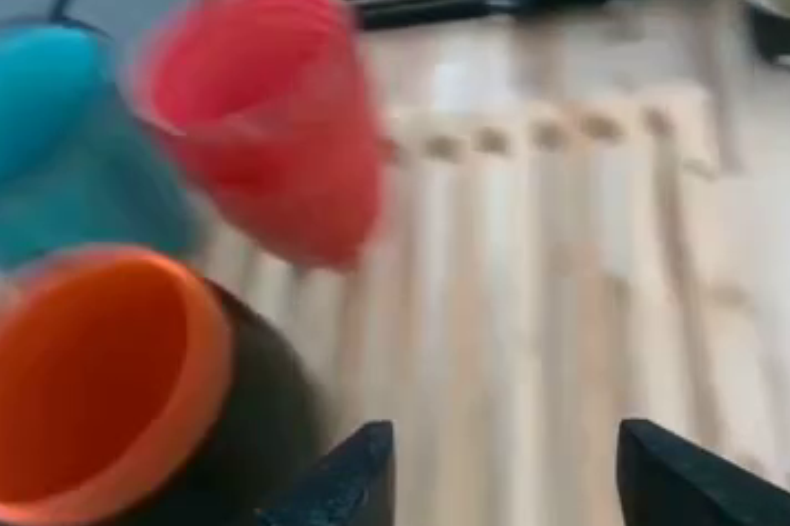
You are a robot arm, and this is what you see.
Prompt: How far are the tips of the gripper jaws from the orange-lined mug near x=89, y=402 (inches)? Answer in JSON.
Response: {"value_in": 8.3}

